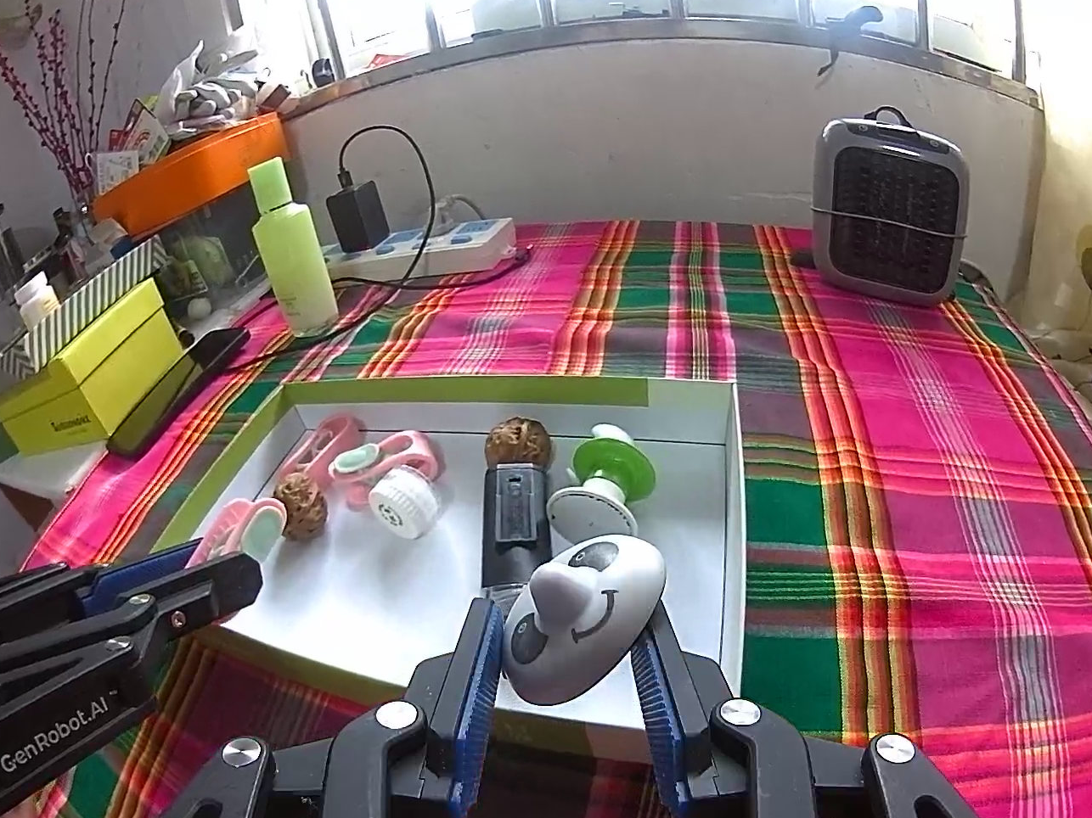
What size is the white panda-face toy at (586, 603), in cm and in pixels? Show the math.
True size ≈ 4.4 cm
Edge pixels: (520, 696), (635, 536)
Size in the image = √((635 − 520)² + (696 − 536)²) = 197 px
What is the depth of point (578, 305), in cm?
35.0
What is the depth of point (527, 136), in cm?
50.2
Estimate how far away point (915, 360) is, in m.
0.265
